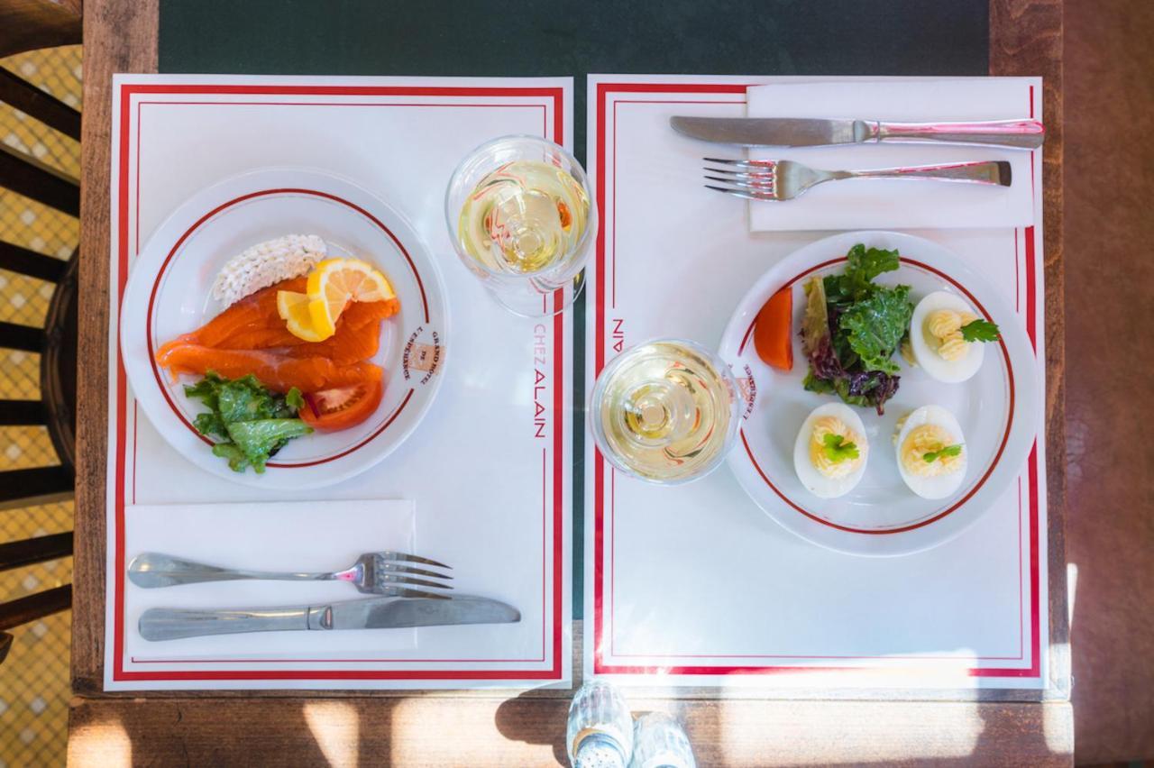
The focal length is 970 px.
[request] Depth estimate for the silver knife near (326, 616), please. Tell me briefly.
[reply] Maybe 61.9 centimetres.
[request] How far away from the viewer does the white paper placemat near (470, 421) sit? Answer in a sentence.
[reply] That's 63.5 centimetres.
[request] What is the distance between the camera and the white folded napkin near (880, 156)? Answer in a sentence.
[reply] It's 63.1 centimetres away.
